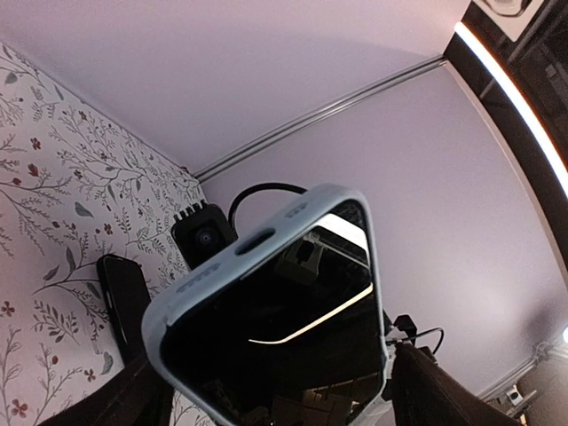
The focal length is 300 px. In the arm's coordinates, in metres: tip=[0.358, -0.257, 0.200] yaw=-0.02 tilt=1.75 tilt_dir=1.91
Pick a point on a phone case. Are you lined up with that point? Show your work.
Phone case: pixel (240, 259)
Going straight down, the gripper lands at: (282, 362)
Gap right in the picture ≈ -0.042 m
Gap up in the picture ≈ -0.023 m (measured parallel to the ground, though from here the point appears above the landing spot)
Picture right, in the arm's axes = (cos(yaw), sin(yaw)) = (cos(-0.02), sin(-0.02)) = (1.000, -0.020)
Picture up, in the arm's axes = (-sin(yaw), cos(yaw)) = (0.020, 1.000)
Move = gap right × picture right + gap up × picture up = -0.042 × (1.000, -0.020) + (-0.023) × (0.020, 1.000) = (-0.042, -0.022) m
Goal = tip + move = (0.358, -0.257) + (-0.042, -0.022) = (0.316, -0.279) m
Distance to move = √((-0.042)² + (-0.022)²) = 0.047 m
Lined up (within 0.02 m)? 0.047 ≥ 0.02, so no
